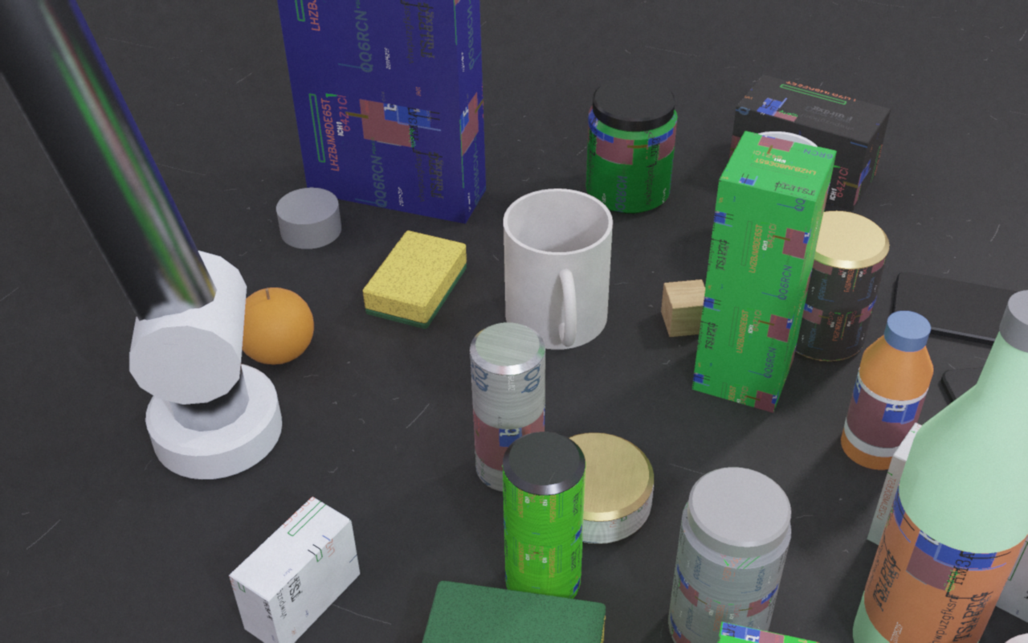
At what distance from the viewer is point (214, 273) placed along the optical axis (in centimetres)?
85.6

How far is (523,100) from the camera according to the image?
4.304 feet

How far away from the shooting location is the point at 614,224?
1138 mm

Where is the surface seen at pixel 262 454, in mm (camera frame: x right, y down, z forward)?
(-197, 104, 910)

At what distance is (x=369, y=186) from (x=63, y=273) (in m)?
0.30

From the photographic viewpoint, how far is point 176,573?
0.84 metres

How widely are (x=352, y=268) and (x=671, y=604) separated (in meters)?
0.47

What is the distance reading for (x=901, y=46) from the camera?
1393 millimetres

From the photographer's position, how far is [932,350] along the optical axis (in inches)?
39.41

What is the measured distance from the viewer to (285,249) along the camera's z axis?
43.89 inches

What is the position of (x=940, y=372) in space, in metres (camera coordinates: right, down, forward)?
(0.360, 0.043, 0.980)

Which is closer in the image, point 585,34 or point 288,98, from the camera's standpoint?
point 288,98

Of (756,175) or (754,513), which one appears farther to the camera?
(756,175)

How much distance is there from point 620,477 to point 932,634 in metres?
0.24

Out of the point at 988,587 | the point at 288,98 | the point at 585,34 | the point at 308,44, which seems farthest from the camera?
the point at 585,34

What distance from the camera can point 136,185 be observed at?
0.75 metres

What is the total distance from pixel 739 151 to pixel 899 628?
1.142 ft
